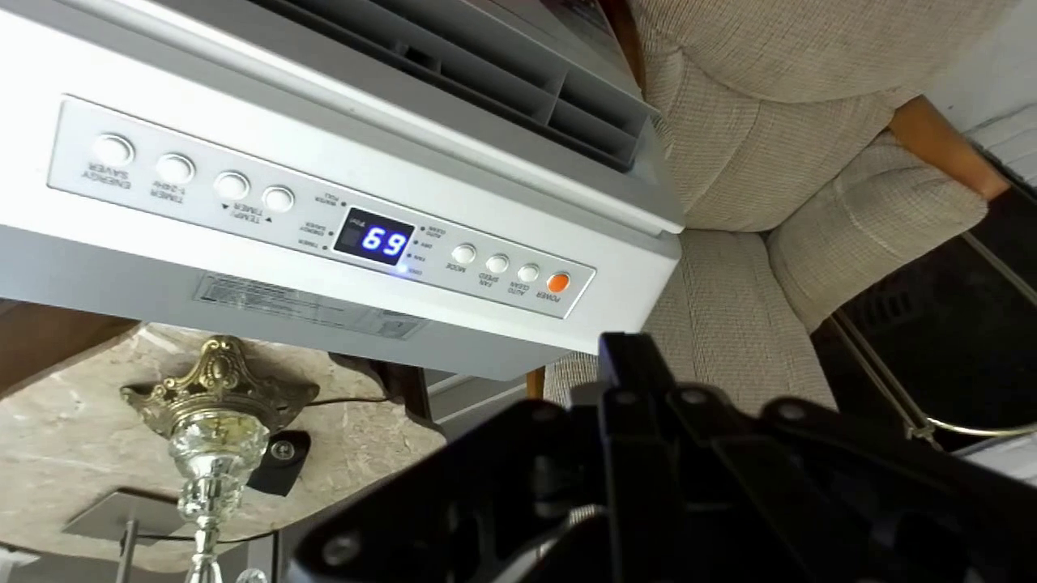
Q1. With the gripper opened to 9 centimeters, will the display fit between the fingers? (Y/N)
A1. Y

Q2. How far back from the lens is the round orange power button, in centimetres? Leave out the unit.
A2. 41.7

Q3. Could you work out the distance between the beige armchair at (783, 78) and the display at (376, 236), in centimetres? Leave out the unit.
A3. 63.9

